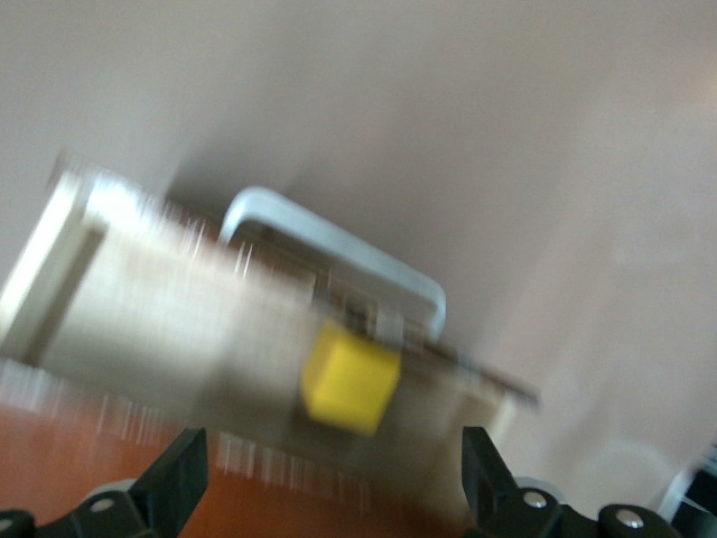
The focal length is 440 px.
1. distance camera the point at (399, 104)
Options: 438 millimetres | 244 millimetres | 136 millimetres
438 millimetres
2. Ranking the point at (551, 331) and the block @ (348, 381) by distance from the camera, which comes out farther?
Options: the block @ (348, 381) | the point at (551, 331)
the point at (551, 331)
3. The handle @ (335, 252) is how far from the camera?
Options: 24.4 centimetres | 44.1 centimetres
44.1 centimetres
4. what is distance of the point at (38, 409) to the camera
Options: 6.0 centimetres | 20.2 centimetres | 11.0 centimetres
20.2 centimetres
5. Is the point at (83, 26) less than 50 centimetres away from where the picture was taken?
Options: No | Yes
Yes
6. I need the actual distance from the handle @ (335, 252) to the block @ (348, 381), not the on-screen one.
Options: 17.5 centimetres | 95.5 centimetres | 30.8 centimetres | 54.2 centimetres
17.5 centimetres
